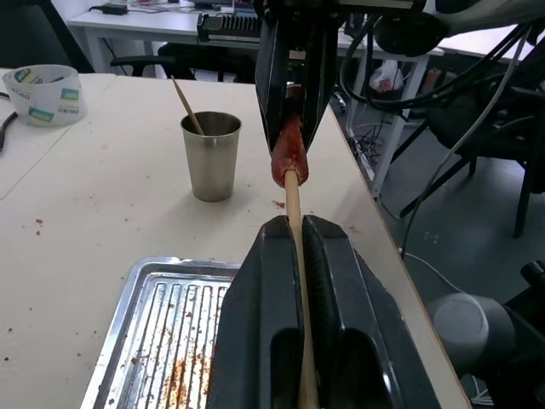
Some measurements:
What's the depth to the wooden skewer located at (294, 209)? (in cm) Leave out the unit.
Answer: 10.3
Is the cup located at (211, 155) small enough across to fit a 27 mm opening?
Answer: no
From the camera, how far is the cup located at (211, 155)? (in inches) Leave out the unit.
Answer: 13.6
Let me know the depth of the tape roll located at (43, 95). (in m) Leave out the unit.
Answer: 0.492
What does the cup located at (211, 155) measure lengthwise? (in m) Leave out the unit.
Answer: 0.101
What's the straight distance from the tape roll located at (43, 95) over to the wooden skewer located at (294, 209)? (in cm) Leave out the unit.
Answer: 54.4
